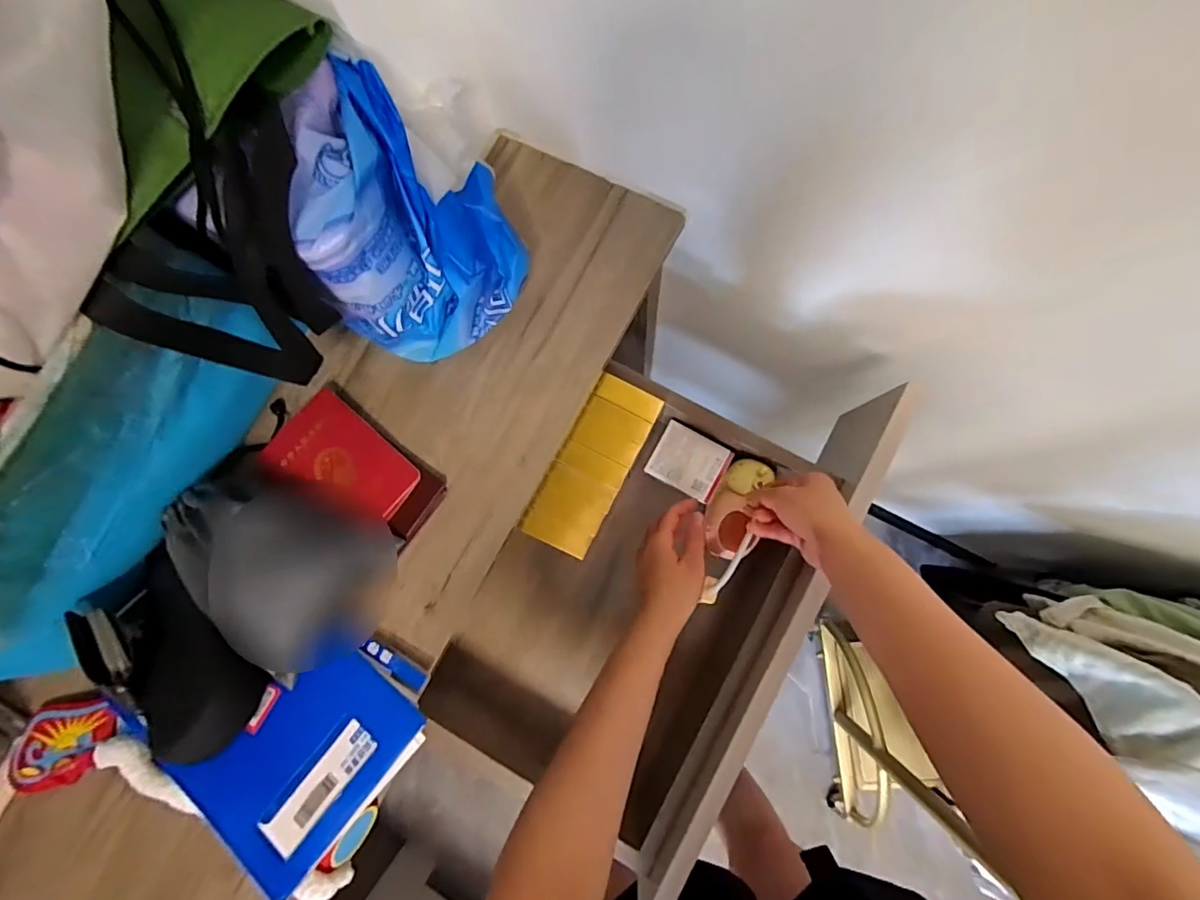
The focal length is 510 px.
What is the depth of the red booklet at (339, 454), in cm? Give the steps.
Edges: (287, 420), (394, 516)
Real size: about 13.4 cm
Size in pixels = sqrt((394 - 287)^2 + (516 - 420)^2) = 144 px
Distance = focal length * real size / size in pixels = 510 * 13.4 / 144 = 47.5 cm
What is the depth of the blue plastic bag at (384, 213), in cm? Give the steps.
Edges: (283, 105), (509, 311)
Real size: about 24.4 cm
Size in pixels = sqrt((509 - 283)^2 + (311 - 105)^2) = 306 px
Distance = focal length * real size / size in pixels = 510 * 24.4 / 306 = 40.7 cm
